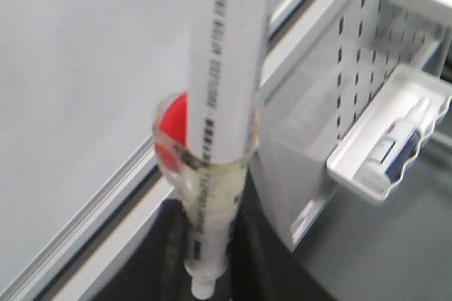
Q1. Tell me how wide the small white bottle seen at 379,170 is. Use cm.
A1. Roughly 4.6 cm

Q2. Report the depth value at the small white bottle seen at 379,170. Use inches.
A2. Roughly 22.2 in

